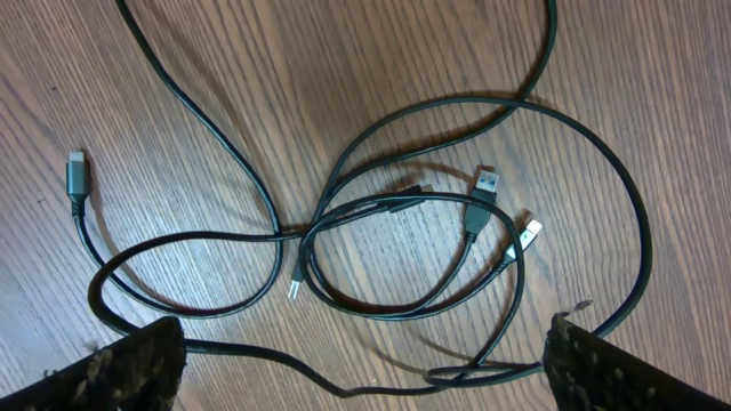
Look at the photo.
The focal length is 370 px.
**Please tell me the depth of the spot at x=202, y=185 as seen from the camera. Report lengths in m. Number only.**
0.249

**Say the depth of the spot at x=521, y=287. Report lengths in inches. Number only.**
10.2

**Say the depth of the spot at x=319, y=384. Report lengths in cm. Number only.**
28.7

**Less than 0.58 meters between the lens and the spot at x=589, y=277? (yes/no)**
Yes

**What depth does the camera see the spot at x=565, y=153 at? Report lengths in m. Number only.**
0.239

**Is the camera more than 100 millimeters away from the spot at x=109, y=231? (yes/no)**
Yes

